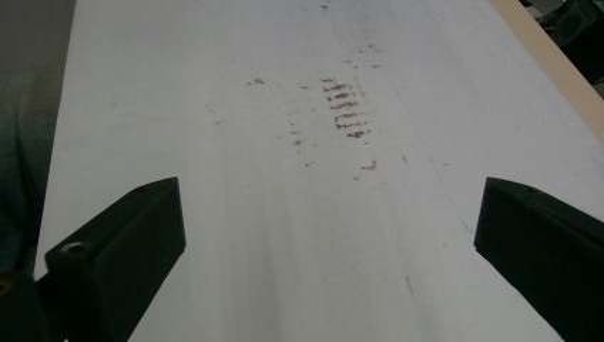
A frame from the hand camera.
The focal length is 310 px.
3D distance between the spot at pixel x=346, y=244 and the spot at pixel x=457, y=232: 9.4 centimeters
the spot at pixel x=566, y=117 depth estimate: 33.4 centimeters
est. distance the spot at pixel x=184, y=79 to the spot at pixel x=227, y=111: 5.3 centimeters
